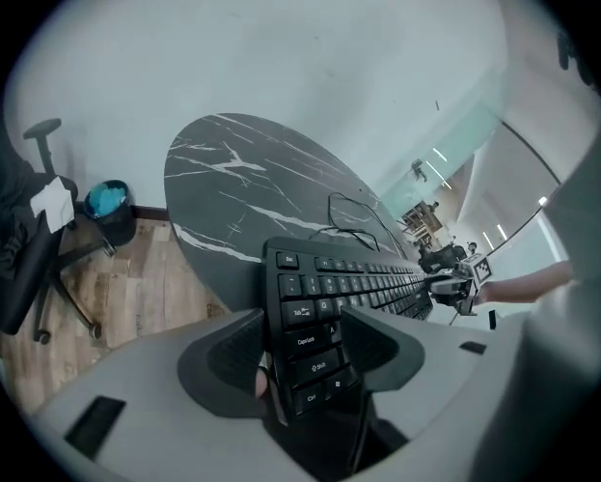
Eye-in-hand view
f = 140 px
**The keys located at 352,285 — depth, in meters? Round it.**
roughly 0.12 m

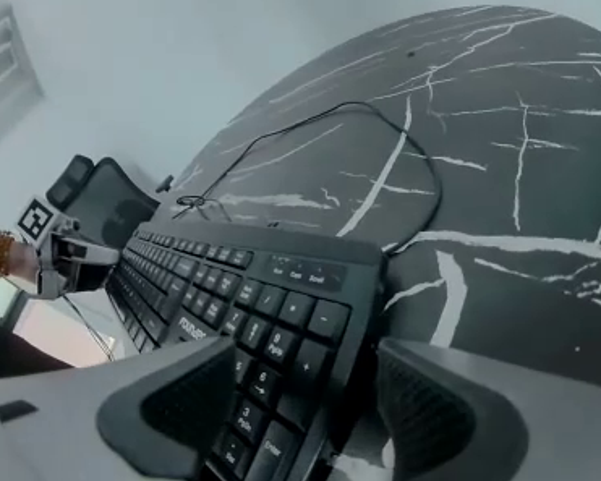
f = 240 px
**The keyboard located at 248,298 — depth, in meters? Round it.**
roughly 0.12 m

